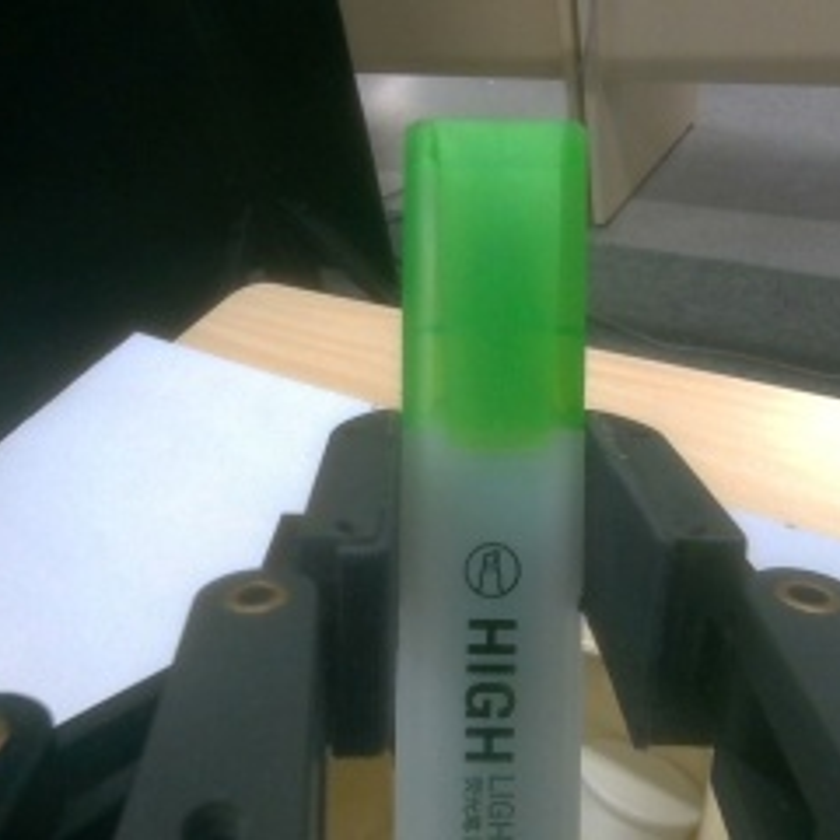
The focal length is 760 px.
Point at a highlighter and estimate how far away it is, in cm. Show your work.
Pixel: (488, 726)
Opposite edges: (403, 478), (581, 481)
Apparent size = sqrt((581 - 403)^2 + (481 - 478)^2) = 178 px
Actual size: about 2.0 cm
Distance = focal length * actual size / apparent size = 760 * 2.0 / 178 = 8.5 cm
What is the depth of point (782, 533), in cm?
28.6
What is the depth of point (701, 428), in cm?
35.8
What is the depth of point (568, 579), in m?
0.08
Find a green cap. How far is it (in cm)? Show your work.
Pixel: (498, 173)
Opposite edges: (495, 124), (495, 446)
Apparent size = 446 - 124 = 322 px
Actual size: about 3.5 cm
Distance = focal length * actual size / apparent size = 760 * 3.5 / 322 = 8.3 cm
